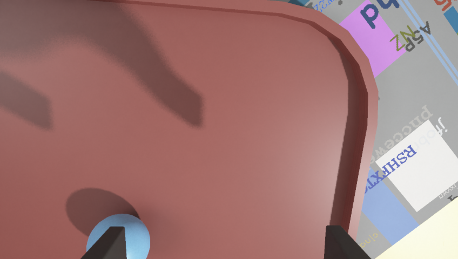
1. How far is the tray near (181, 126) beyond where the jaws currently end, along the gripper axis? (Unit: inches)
Roughly 2.8 inches ahead of the tips.
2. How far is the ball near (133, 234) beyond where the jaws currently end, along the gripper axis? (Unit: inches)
Roughly 1.9 inches ahead of the tips.
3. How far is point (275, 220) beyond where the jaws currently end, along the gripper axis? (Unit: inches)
Roughly 2.9 inches ahead of the tips.
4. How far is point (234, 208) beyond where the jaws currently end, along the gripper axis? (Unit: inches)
Roughly 2.9 inches ahead of the tips.
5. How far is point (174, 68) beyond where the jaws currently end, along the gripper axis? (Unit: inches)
Roughly 2.7 inches ahead of the tips.
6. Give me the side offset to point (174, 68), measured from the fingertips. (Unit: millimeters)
Roughly 29 millimeters left.
